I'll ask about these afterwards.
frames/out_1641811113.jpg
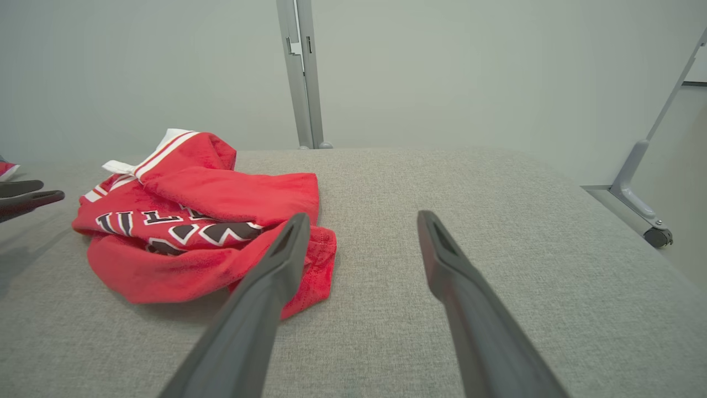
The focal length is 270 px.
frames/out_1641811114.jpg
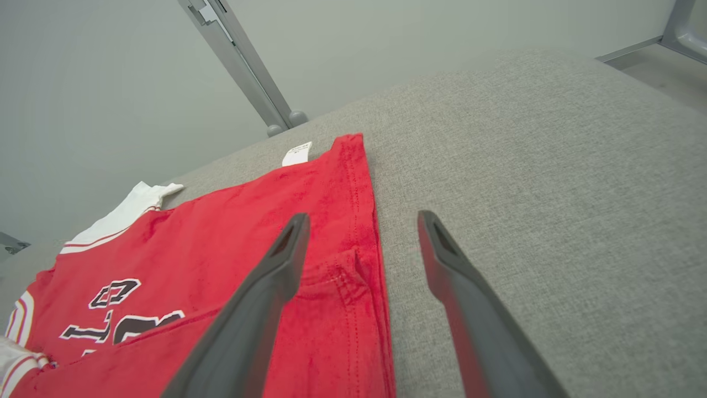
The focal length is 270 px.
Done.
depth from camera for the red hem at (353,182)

210 mm.

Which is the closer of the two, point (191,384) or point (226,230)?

Point (191,384).

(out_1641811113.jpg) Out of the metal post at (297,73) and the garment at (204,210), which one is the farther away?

The metal post.

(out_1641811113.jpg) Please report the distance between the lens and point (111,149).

737 mm.

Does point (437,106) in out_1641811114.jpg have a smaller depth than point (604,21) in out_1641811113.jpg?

Yes.

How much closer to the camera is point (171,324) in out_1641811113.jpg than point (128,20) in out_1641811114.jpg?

262 mm.

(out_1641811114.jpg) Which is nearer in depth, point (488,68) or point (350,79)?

Point (488,68).

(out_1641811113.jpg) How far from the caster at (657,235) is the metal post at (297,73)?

1051 mm.

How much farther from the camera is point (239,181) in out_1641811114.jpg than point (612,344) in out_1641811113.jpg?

116 mm.

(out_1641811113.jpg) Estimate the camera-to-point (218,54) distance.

608 mm.

